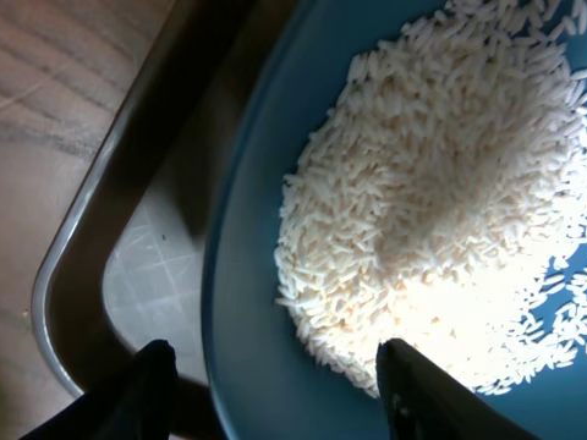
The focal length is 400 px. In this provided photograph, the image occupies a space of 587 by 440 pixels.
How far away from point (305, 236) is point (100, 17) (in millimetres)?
72

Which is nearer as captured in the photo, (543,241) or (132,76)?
(132,76)

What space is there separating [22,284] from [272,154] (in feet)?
0.29

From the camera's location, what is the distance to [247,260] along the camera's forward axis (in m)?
0.09

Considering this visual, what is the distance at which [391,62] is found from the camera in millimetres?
95

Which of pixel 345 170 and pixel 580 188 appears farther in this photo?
pixel 580 188

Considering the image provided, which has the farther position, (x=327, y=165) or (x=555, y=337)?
(x=555, y=337)

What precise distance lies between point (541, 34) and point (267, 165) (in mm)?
77

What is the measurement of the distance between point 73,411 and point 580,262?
15.2 cm

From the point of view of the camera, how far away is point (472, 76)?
100 millimetres

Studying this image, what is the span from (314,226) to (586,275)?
102mm

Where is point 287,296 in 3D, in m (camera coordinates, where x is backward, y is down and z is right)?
(-0.112, 0.022, -0.002)

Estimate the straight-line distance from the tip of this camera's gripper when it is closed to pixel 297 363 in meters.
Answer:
0.02

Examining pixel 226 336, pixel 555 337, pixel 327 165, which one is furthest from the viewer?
pixel 555 337

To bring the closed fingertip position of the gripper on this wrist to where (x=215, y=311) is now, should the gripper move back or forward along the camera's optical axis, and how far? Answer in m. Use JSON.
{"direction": "back", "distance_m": 0.021}

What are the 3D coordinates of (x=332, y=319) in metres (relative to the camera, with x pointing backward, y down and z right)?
(-0.119, 0.030, 0.011)

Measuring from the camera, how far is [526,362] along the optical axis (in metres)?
0.15

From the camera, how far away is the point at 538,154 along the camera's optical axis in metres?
0.11

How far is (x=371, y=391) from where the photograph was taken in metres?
0.14

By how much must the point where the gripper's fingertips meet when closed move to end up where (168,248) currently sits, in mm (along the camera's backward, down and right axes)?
(-22, -25, -31)

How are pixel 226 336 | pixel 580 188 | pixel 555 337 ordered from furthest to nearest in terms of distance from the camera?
1. pixel 555 337
2. pixel 580 188
3. pixel 226 336

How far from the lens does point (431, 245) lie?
0.12m

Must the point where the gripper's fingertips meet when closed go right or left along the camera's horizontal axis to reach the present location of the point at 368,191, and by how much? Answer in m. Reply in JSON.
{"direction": "right", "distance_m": 0.025}

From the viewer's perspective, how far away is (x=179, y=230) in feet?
0.38

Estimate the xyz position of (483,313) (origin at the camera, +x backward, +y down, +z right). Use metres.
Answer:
(-0.135, 0.031, 0.063)

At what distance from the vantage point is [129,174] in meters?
0.10

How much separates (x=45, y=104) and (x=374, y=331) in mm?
112
